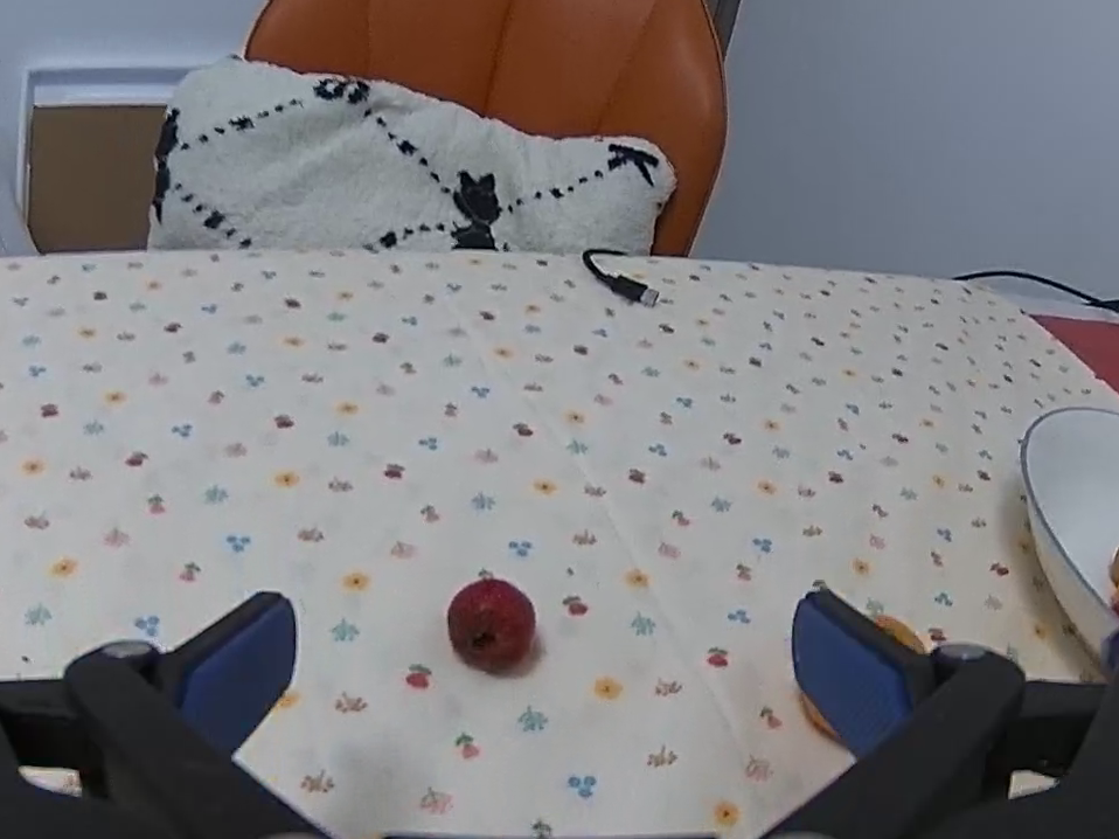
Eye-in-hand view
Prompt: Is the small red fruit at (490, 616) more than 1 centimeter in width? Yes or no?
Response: yes

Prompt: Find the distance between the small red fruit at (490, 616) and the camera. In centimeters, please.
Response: 22.9

